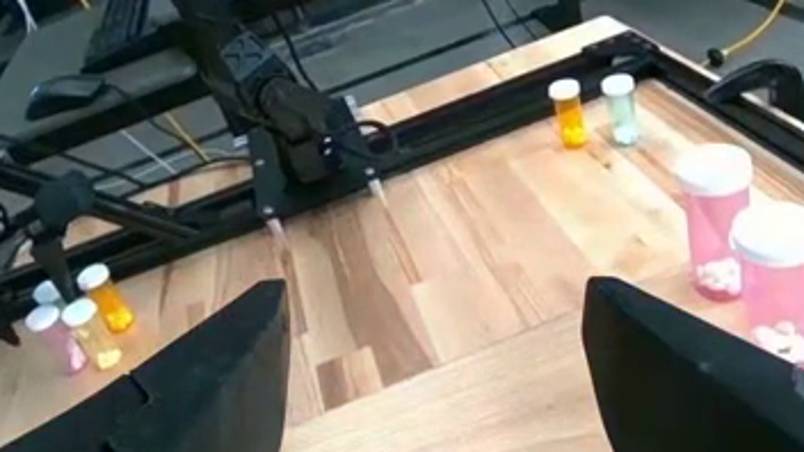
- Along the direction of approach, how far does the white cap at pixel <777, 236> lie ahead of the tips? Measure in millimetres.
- 120mm.
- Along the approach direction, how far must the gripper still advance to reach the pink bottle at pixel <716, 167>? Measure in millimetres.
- 163mm ahead.
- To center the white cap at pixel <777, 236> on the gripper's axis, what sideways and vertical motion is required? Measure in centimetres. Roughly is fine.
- It's 12cm to the right and 4cm down in the gripper's frame.
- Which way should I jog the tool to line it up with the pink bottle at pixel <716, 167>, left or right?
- Should be right.
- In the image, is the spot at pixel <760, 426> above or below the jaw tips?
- The spot at pixel <760, 426> appears below the jaw tips in the image.
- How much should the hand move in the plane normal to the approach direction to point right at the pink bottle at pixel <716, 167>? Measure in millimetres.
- You'd move 115mm to the right and 36mm down.
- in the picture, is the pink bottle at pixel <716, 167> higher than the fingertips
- Yes.
